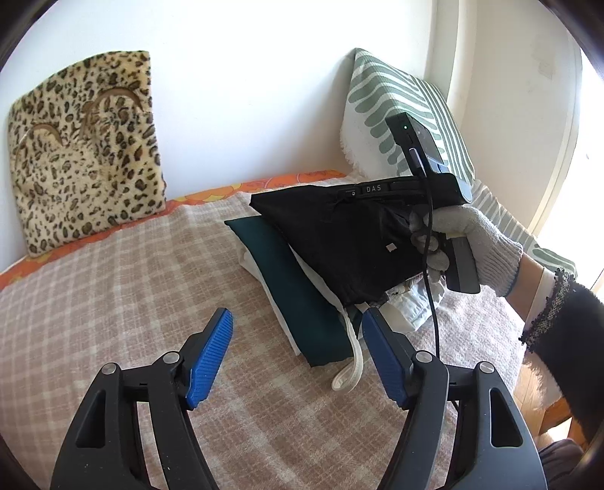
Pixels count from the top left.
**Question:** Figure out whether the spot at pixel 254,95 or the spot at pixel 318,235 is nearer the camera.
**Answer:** Between the spot at pixel 318,235 and the spot at pixel 254,95, the one that comes first in depth is the spot at pixel 318,235.

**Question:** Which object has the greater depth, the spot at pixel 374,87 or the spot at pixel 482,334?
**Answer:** As for the spot at pixel 374,87 and the spot at pixel 482,334, the farther away is the spot at pixel 374,87.

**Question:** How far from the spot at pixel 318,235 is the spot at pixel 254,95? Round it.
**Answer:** The real-world distance between the spot at pixel 254,95 and the spot at pixel 318,235 is approximately 44 centimetres.

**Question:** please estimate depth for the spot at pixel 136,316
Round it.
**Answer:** Relative to the camera, the spot at pixel 136,316 sits at a depth of 22 centimetres.

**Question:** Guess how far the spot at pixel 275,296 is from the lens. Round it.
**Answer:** The z-distance from the camera to the spot at pixel 275,296 is 22 centimetres.

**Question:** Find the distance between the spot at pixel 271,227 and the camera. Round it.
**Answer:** The distance between the camera and the spot at pixel 271,227 comes out to 28 centimetres.

